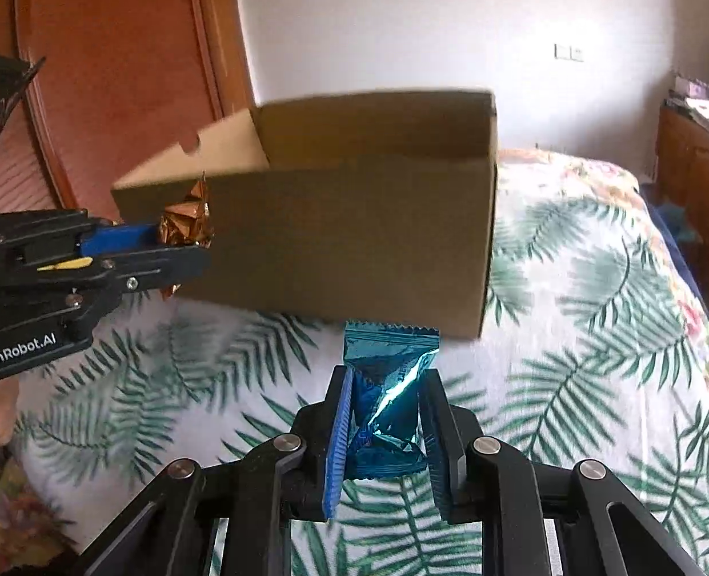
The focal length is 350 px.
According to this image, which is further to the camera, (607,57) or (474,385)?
(607,57)

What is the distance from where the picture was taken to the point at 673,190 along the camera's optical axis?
1190 millimetres

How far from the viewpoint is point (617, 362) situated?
0.180 meters

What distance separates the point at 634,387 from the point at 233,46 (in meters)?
2.408

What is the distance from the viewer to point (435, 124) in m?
0.342

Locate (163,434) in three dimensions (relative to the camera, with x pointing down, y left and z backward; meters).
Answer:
(0.097, 0.131, -0.197)

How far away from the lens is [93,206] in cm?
76.8

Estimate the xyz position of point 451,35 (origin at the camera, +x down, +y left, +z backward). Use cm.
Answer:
(-135.9, -48.8, -147.4)

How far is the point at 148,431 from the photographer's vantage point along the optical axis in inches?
7.85

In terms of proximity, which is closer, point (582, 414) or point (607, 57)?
point (582, 414)

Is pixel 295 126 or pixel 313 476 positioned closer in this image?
pixel 313 476

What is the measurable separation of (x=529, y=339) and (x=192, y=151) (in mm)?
363

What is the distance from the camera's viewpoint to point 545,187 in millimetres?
922

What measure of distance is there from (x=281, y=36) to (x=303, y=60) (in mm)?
229

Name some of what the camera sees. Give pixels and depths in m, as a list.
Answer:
- box (347, 238): 0.196 m

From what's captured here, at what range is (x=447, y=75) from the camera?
164.1 centimetres

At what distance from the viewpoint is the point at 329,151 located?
0.407 meters

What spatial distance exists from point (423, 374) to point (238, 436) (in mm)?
137
